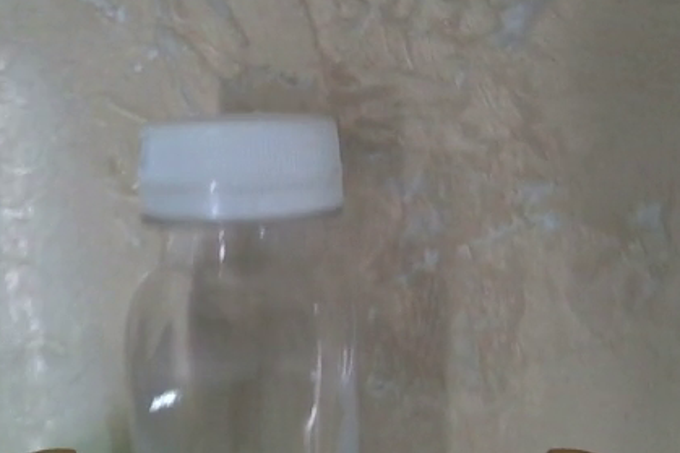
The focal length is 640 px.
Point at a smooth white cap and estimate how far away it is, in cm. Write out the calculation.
Pixel: (250, 166)
Edges: (138, 172), (339, 164)
Size in pixels = sqrt((339 - 138)^2 + (172 - 164)^2) = 201 px
Real size ≈ 3.8 cm
Distance from the camera = focal length * real size / size in pixels = 640 * 3.8 / 201 = 12.1 cm
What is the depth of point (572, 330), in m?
0.176
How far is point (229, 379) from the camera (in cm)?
16.8
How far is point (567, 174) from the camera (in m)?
0.167
